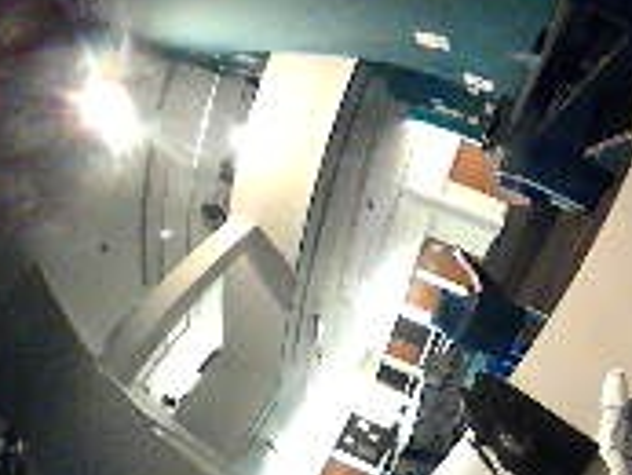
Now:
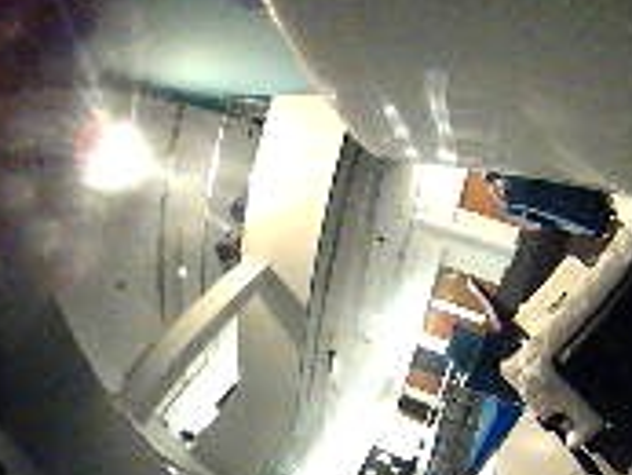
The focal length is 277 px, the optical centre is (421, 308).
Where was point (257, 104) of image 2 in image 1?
[250, 61]
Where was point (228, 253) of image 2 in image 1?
[214, 214]
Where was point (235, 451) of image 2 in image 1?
[218, 416]
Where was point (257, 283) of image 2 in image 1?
[244, 244]
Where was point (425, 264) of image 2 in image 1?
[412, 235]
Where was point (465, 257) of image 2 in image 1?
[452, 229]
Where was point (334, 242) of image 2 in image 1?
[323, 208]
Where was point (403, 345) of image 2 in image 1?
[386, 315]
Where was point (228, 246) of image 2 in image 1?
[215, 206]
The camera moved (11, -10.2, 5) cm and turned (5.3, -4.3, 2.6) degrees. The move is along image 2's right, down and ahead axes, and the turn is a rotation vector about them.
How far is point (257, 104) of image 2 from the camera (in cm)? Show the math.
In image 1: (250, 61)
Lens distortion: too large to triangulate
Depth ≈ 367.3 cm
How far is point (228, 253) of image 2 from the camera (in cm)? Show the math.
In image 1: (214, 214)
Lens distortion: too large to triangulate
Depth ≈ 397.2 cm
